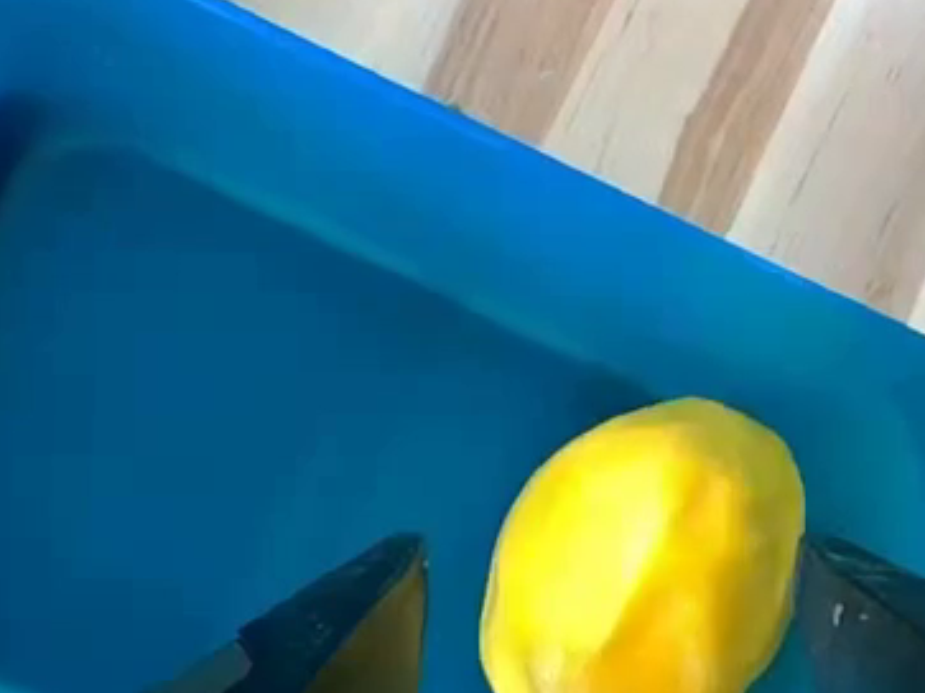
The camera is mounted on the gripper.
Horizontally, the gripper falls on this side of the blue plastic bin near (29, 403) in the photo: right
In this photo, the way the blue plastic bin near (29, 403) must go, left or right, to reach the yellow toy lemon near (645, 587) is right.
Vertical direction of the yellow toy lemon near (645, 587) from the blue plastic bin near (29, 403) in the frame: down
